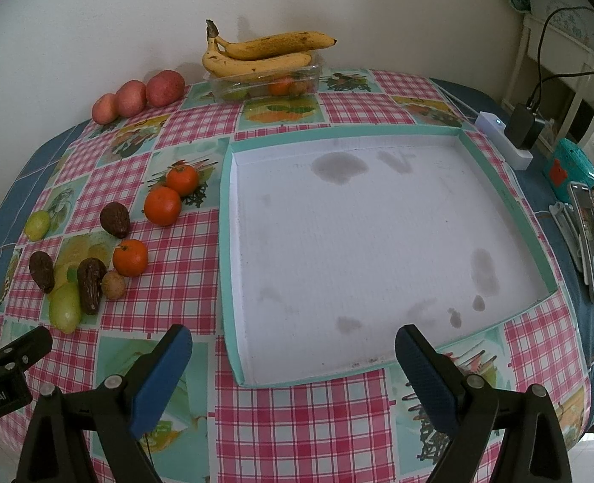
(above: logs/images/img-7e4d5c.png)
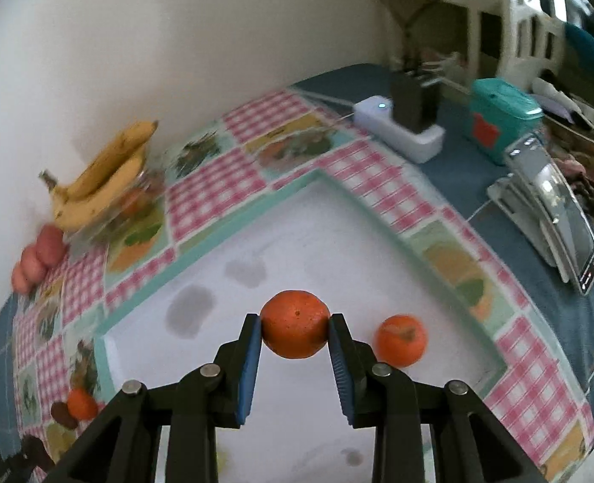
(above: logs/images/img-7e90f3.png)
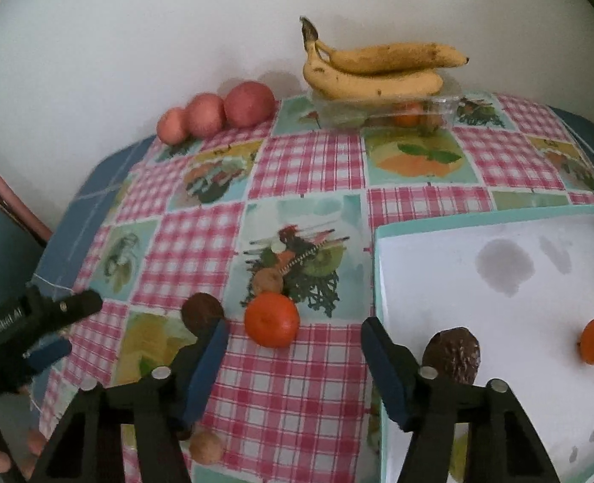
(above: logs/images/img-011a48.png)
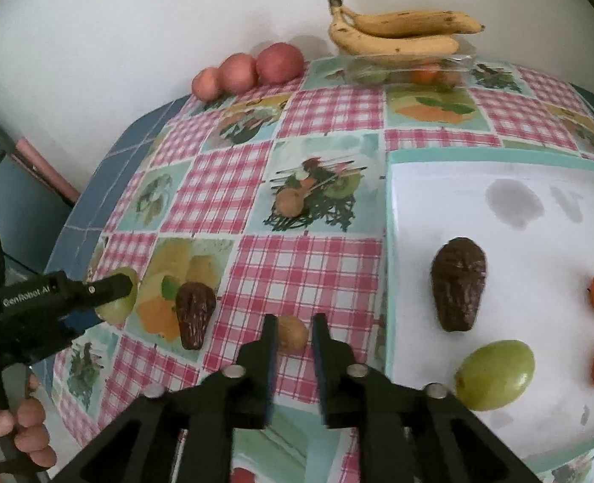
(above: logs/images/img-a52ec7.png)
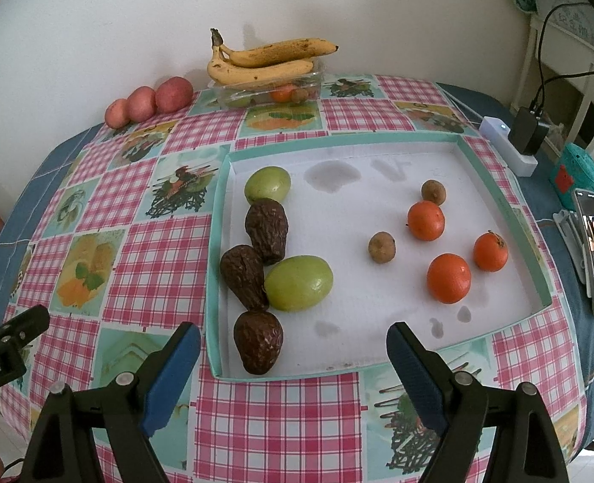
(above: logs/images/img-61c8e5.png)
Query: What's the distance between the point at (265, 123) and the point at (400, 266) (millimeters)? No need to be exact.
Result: 273 mm.
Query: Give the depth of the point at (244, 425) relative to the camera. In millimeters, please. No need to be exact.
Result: 152 mm.
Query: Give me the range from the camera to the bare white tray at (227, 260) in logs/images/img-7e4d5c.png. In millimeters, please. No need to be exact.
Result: 190 mm.
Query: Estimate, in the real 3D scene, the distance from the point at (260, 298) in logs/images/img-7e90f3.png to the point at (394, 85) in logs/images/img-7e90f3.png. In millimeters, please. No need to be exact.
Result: 250 mm.
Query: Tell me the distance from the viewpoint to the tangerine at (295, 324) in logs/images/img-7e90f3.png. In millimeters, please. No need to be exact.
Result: 112 mm.
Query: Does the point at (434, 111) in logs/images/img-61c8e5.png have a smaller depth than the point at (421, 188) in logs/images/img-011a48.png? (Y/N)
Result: N.
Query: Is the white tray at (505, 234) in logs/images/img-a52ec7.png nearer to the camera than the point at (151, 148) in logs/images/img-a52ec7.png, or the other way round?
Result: The white tray at (505, 234) in logs/images/img-a52ec7.png.
